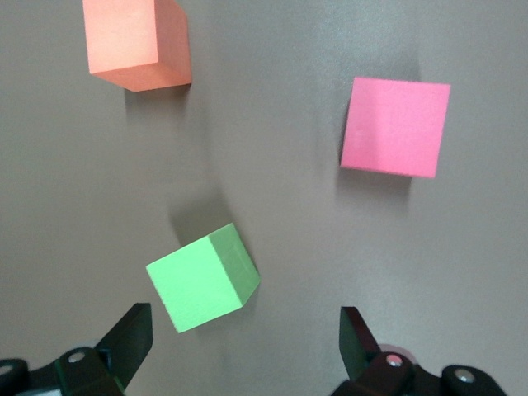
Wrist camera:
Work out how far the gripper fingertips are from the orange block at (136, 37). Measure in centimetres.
21.5 centimetres
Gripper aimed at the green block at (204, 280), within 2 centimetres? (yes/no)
no
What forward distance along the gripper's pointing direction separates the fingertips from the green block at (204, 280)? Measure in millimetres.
80 millimetres
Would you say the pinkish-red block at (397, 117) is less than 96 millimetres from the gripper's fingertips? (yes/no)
no
